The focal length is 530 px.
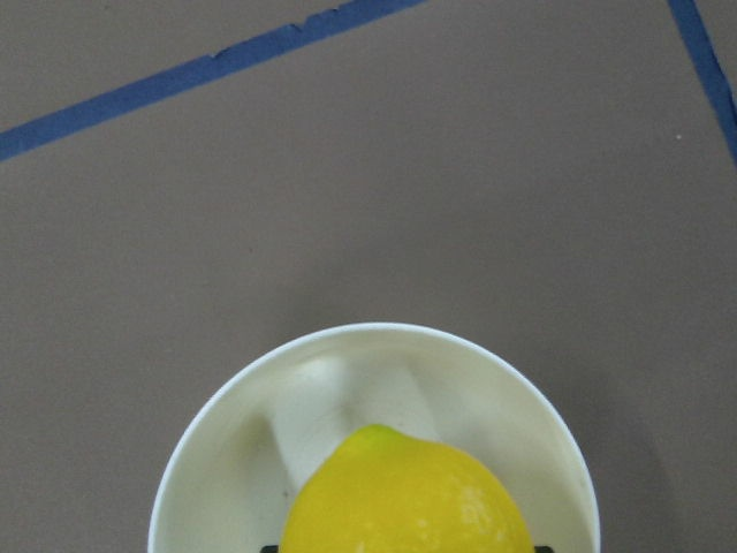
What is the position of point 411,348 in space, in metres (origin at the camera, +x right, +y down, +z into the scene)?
(0.014, 0.023, 0.175)

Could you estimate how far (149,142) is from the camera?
0.19 meters

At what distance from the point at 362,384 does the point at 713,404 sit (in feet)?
0.41

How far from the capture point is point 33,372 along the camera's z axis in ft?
0.61

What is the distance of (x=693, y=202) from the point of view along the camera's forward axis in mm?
191

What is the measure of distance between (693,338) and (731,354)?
1.5 cm

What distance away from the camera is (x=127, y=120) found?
0.19 metres

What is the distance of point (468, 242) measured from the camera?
0.19m

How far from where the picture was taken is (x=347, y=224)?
0.623ft

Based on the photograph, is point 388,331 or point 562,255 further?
point 562,255

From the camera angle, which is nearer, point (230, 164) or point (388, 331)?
point (388, 331)

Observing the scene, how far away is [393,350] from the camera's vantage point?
17.6cm

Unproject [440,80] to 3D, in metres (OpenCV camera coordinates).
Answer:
(0.026, -0.071, 0.191)

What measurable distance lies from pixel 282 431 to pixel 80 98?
5.40 inches

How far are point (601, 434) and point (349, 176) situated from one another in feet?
0.42

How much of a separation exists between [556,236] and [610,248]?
20mm

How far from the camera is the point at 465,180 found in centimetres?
19.0

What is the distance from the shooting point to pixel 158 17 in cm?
19.1

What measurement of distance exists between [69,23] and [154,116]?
0.150 ft

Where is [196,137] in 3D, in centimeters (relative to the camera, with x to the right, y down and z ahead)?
(-6.1, -5.0, 19.0)

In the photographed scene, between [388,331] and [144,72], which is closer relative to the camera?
[388,331]
